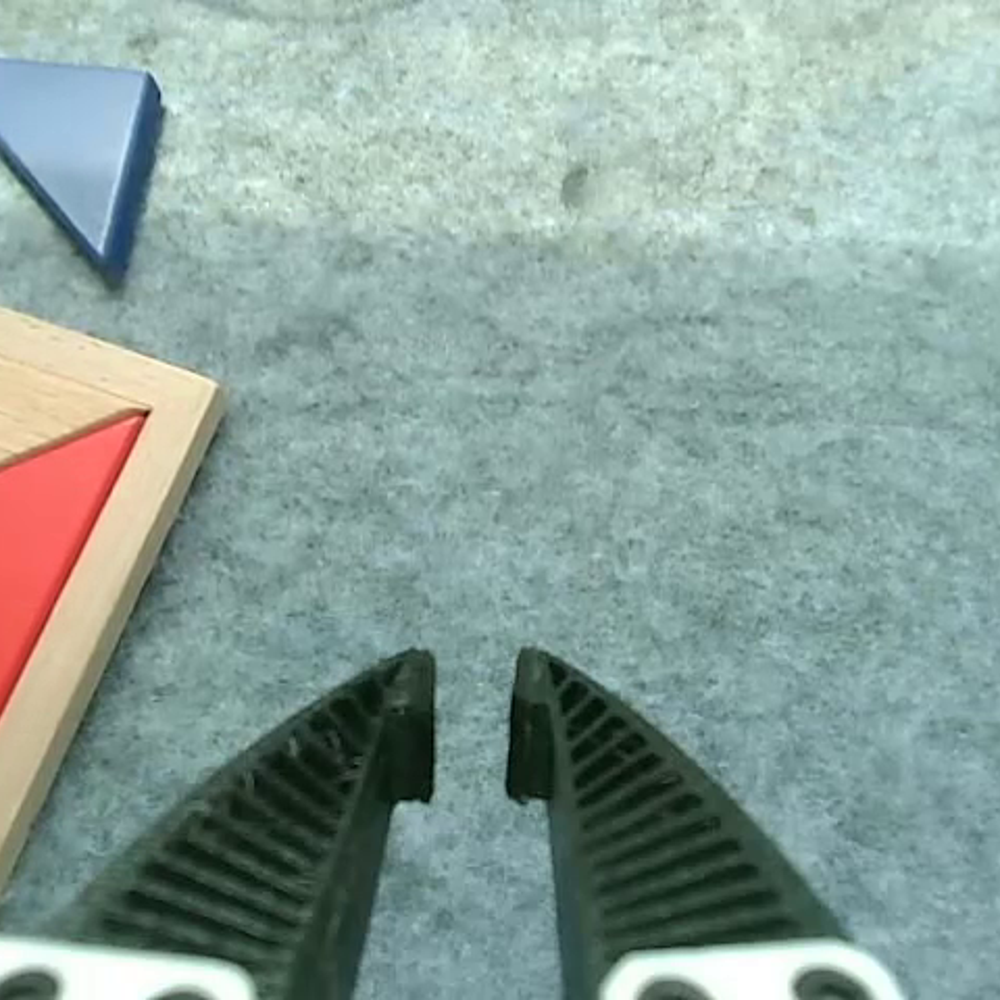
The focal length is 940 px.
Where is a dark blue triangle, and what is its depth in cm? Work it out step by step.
Position in the image: (76, 130)
Edges: (19, 174), (139, 71)
Size in pixels = √((139 - 19)² + (174 - 71)²) = 158 px
Actual size ≈ 3.3 cm
Depth = focal length · actual size / size in pixels = 940 · 3.3 / 158 = 19.6 cm
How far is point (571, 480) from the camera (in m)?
0.18
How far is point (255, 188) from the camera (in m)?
0.20
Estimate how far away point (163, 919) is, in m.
0.08
